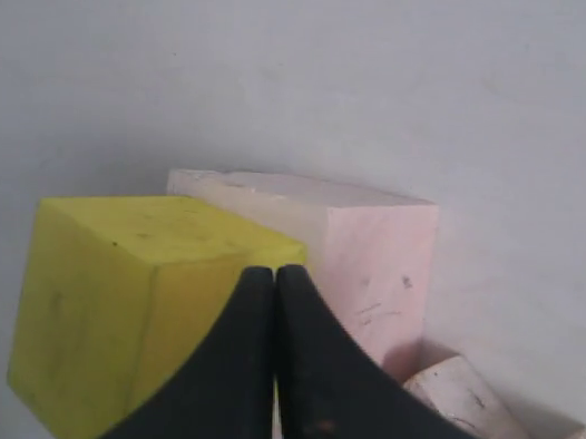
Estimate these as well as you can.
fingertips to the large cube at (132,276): 3.8 cm
